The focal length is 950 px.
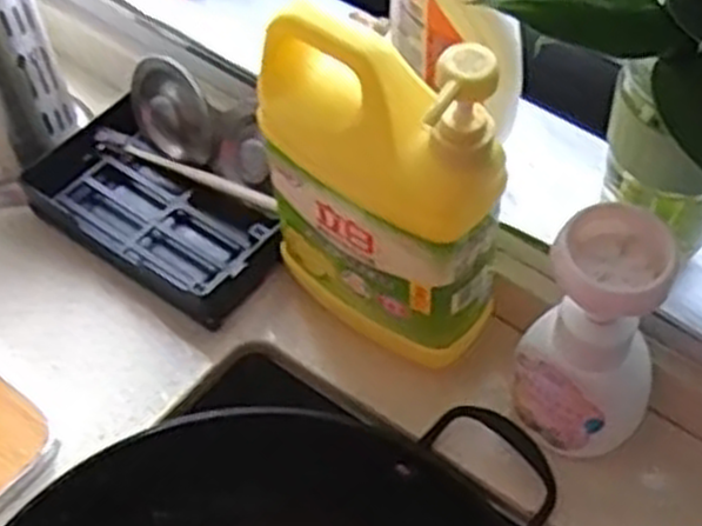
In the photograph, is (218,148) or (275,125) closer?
(275,125)

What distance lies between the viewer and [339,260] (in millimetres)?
594

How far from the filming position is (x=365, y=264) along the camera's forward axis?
0.57 meters

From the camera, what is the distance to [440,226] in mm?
510

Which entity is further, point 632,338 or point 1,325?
point 1,325

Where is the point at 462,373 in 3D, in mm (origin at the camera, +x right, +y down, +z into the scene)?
(80, 78, 664)

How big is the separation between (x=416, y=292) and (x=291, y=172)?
101 mm

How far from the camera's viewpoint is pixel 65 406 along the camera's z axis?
0.64 m

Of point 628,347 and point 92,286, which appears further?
point 92,286

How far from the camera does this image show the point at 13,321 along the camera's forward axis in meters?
0.68

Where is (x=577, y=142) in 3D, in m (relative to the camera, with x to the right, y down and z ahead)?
(0.164, -0.086, 0.679)

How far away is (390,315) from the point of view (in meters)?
0.59

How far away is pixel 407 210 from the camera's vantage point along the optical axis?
1.686 feet

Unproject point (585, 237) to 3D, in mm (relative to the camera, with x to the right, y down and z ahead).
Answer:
(124, -14, 493)

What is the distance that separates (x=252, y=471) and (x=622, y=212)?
0.30m

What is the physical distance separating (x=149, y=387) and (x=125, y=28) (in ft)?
1.08

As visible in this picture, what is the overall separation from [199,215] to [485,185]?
292 mm

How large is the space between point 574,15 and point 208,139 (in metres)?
0.38

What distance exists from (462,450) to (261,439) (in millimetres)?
133

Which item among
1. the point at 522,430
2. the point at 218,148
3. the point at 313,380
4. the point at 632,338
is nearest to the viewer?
the point at 632,338

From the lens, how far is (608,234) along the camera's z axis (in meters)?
0.49

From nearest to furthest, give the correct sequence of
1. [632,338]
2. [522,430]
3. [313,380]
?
[632,338] → [522,430] → [313,380]

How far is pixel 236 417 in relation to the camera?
62.1 centimetres
